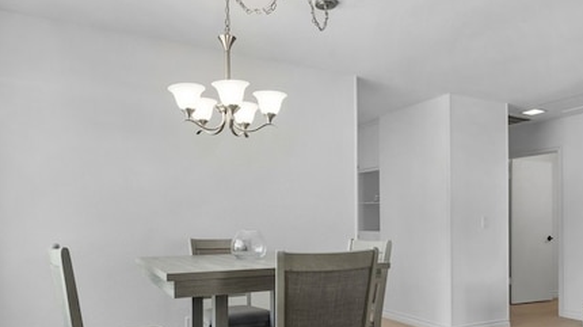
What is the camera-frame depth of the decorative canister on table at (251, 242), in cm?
259.0
